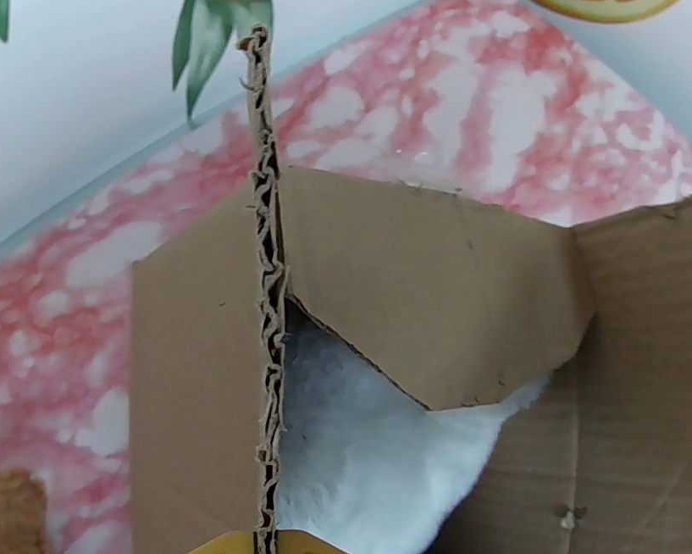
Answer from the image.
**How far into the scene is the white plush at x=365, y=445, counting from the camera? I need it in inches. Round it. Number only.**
7

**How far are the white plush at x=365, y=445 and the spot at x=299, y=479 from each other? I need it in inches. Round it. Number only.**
1

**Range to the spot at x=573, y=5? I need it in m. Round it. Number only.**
0.59

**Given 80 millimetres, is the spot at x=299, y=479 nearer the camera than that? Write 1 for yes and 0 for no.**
0

